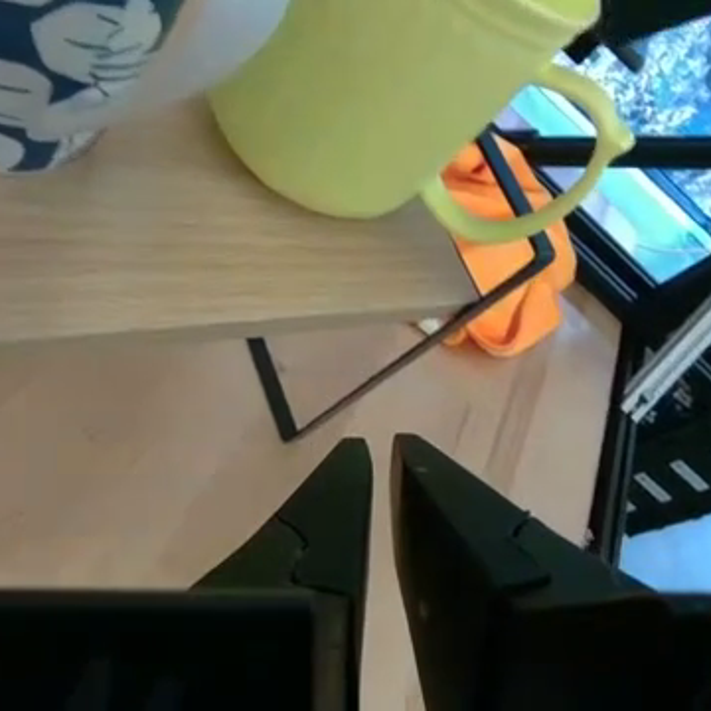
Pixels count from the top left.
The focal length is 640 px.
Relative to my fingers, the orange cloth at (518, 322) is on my right.
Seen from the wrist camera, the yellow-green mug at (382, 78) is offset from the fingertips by 7 millimeters to the right.
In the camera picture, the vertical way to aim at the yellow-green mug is up.
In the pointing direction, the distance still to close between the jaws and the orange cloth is 345 millimeters.
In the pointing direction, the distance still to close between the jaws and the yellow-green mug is 82 millimeters.
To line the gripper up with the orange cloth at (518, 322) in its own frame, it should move 134 millimeters to the right and 75 millimeters down.
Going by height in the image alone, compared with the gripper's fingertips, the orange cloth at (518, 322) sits higher.
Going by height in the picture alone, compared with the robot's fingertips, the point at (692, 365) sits higher.
